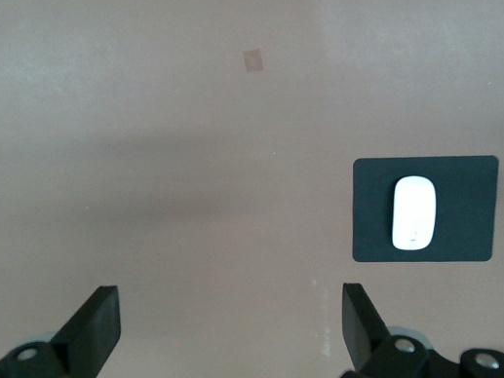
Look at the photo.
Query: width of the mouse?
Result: Just about 60 millimeters.
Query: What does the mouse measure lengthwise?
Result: around 112 millimeters
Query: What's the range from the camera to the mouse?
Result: 548 millimeters.
